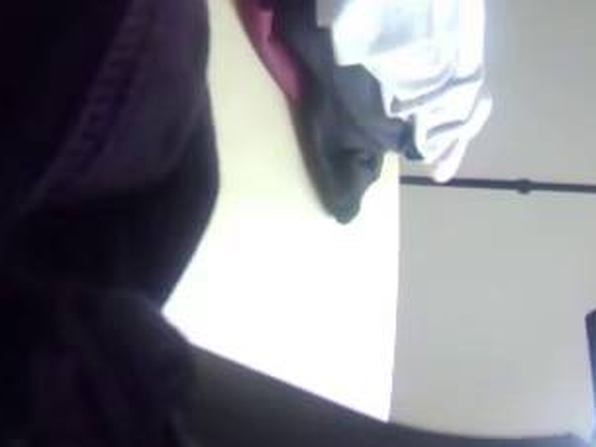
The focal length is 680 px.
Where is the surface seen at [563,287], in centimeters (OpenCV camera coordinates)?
(71.8, 17.4, 170.5)

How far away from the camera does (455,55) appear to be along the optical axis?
21.04 inches

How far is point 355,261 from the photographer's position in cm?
59.9

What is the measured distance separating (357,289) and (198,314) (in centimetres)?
23.5

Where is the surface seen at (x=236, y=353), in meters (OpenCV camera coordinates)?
(-0.039, 0.087, 0.449)

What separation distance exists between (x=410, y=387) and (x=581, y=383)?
0.500 meters

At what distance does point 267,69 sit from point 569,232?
144.4 centimetres

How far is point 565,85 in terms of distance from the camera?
5.478 ft

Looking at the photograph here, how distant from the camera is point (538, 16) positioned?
1678 millimetres

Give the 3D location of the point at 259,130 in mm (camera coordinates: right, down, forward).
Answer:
(-25, -62, 450)

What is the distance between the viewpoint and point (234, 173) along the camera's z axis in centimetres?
42.6

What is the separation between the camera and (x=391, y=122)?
0.535 m

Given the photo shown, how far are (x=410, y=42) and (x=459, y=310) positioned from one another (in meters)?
1.460

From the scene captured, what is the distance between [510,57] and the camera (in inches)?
68.13

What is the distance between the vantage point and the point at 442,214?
182.4cm

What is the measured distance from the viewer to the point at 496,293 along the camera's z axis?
5.847 ft
